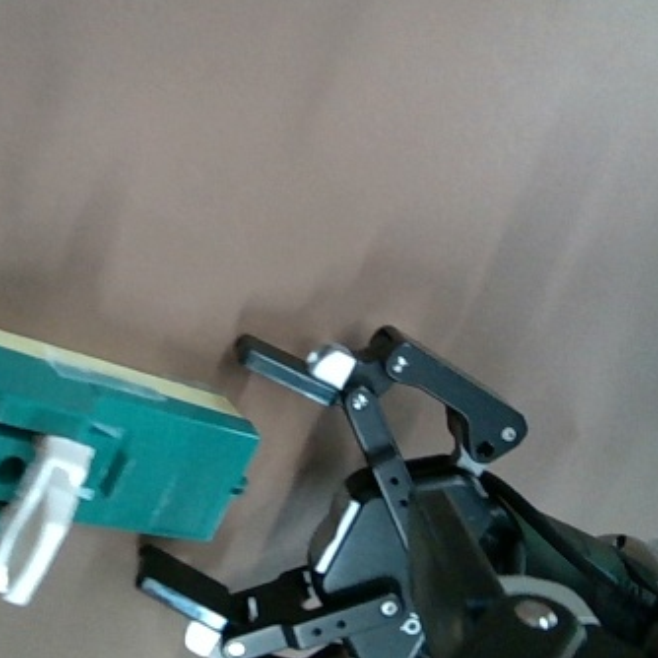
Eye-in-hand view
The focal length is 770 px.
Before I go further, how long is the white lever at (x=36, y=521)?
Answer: approximately 44mm
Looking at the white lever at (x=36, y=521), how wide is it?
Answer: approximately 17mm
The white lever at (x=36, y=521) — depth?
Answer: approximately 209mm
